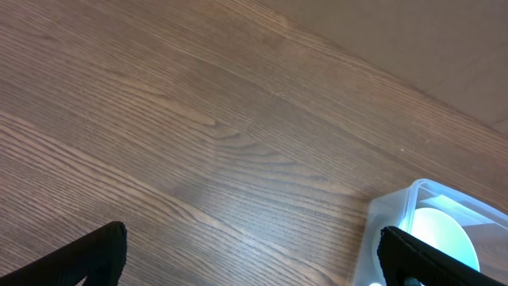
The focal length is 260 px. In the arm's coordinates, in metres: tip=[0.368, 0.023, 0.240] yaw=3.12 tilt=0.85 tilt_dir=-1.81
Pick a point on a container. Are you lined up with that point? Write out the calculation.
Container: pixel (456, 222)
Going straight down, the gripper lands at: (205, 240)
Offset right in the picture ~ 0.316 m
Offset up in the picture ~ 0.023 m
Picture right, in the arm's axes = (cos(yaw), sin(yaw)) = (cos(3.12), sin(3.12)) = (-1.000, 0.022)
Picture up, in the arm's axes = (-sin(yaw), cos(yaw)) = (-0.022, -1.000)
Move = offset right * picture right + offset up * picture up = 0.316 * (-1.000, 0.022) + 0.023 * (-0.022, -1.000) = (-0.317, -0.016) m
New position = tip + move = (0.368, 0.023) + (-0.317, -0.016) = (0.051, 0.007) m
Length of the move = sqrt((-0.317)**2 + (-0.016)**2) = 0.317 m
Lined up (within 0.02 m)? 0.317 >= 0.02, so no
